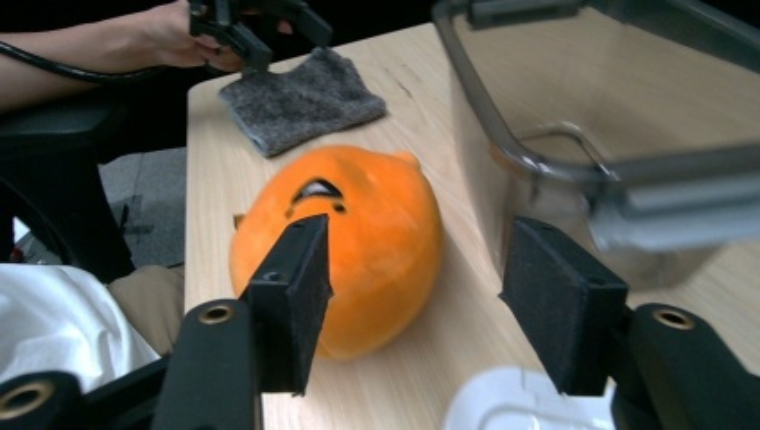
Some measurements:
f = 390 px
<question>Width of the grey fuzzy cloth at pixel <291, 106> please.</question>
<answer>Approx. 14.1 cm</answer>
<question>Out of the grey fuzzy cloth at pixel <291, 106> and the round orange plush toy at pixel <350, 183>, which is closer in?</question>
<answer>The round orange plush toy</answer>
